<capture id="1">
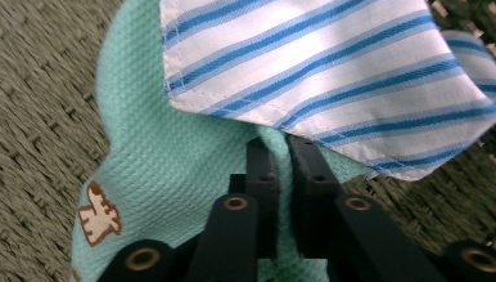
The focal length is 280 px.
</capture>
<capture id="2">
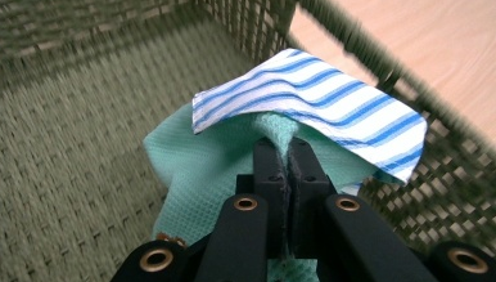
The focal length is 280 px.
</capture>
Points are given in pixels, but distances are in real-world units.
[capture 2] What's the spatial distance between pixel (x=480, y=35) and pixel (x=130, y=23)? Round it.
17 inches

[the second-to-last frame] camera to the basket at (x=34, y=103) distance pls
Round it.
5 inches

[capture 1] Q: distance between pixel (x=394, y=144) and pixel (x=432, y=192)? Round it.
2 inches

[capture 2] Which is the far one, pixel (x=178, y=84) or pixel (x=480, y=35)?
Pixel (x=480, y=35)

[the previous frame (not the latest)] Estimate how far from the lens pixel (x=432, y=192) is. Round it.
6 inches

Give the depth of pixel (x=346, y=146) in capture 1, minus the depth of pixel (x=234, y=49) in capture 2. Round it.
-7 inches

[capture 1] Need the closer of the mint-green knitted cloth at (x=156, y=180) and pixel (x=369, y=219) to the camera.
Pixel (x=369, y=219)

